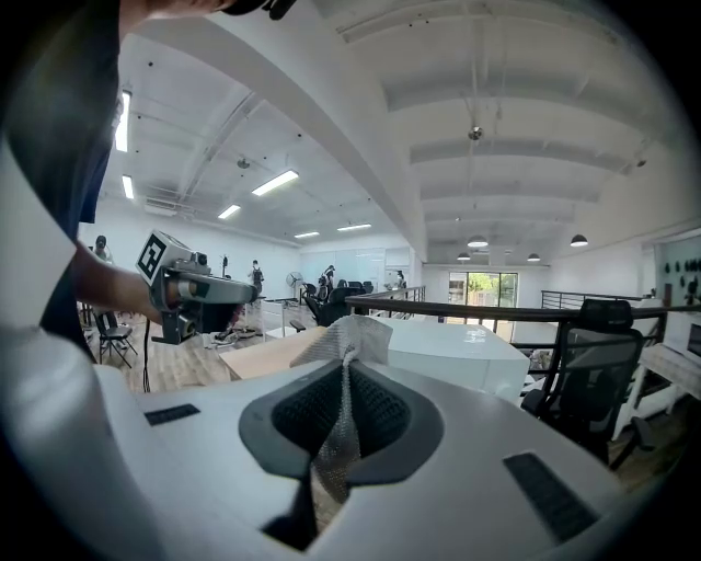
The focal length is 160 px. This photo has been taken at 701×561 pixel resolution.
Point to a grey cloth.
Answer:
(347, 335)

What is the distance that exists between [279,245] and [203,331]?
270.46 inches

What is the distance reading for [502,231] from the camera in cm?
447.2

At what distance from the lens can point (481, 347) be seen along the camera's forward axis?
0.324 m

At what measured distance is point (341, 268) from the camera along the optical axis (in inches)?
242.73

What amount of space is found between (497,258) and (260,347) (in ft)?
23.540

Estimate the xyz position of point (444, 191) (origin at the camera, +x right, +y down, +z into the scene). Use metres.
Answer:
(2.484, -2.314, 3.721)

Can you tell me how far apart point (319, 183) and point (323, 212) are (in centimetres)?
178.7

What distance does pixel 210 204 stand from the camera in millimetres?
4310

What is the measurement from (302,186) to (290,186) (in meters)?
0.334

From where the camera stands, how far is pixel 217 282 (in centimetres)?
17.2

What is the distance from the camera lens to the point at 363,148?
1.224 m

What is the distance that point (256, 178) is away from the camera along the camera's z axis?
3.538 m

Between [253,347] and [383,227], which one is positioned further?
[383,227]

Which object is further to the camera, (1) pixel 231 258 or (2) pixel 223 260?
(1) pixel 231 258

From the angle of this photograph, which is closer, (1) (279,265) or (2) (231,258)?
(2) (231,258)

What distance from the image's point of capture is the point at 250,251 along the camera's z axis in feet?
18.121

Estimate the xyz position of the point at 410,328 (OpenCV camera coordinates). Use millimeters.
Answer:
(206, 164, 532)
